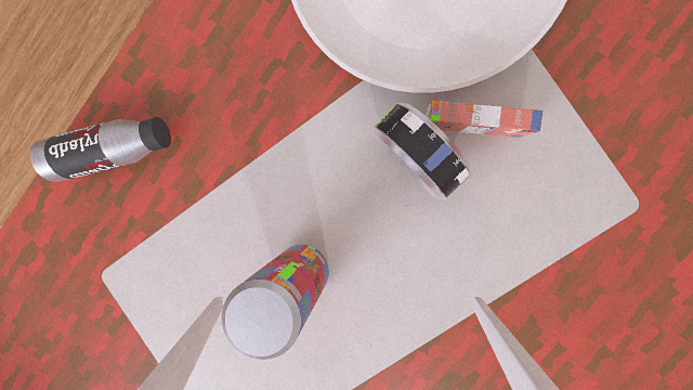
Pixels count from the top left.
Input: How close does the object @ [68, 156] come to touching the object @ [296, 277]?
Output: 15.0 centimetres.
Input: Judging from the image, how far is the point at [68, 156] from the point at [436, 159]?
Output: 33.1 centimetres.
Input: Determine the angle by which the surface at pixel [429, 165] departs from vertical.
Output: 75 deg.
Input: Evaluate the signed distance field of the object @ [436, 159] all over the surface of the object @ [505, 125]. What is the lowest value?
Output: 0.5 centimetres.
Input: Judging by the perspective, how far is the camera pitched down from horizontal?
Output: 84 deg.
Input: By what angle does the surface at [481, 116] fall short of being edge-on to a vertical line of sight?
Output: 90 deg.
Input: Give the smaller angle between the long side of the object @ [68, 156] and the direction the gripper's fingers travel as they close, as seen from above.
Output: 13 deg.
